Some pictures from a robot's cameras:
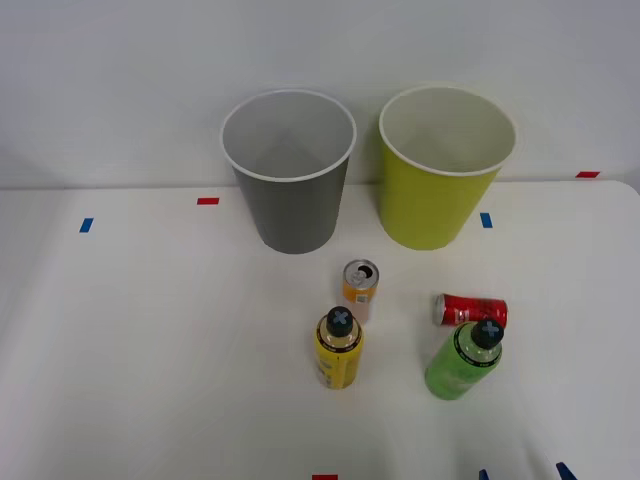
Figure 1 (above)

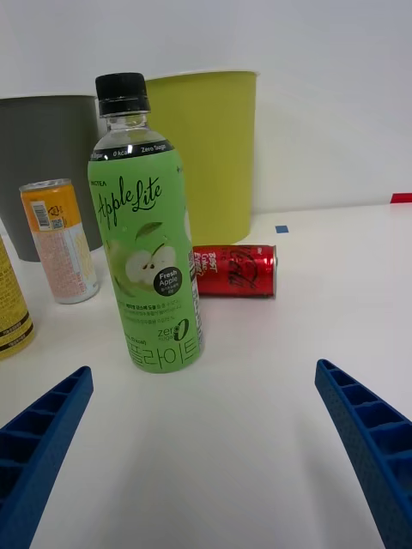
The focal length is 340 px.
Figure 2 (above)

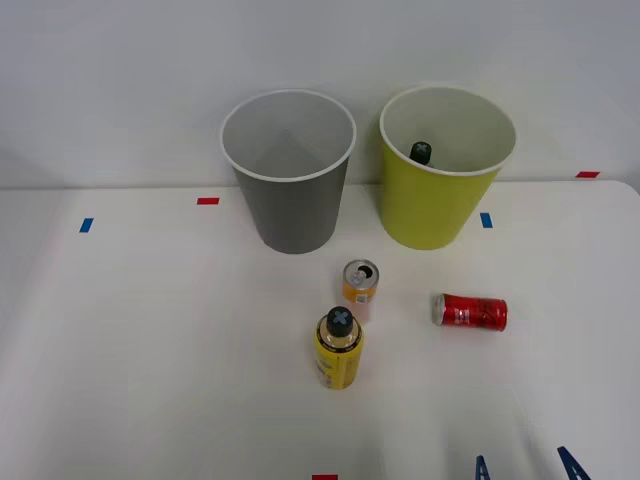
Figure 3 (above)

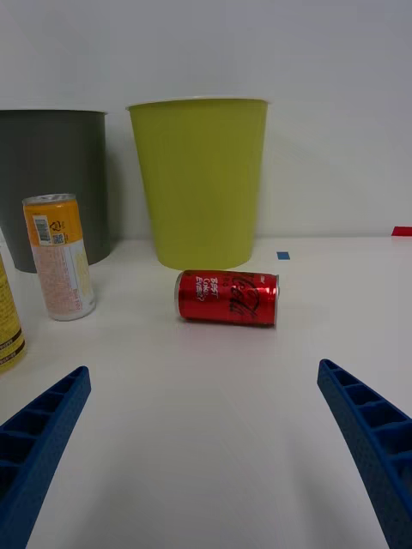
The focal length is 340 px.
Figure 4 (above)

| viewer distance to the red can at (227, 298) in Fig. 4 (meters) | 0.336 |
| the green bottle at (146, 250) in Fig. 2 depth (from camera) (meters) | 0.219 |
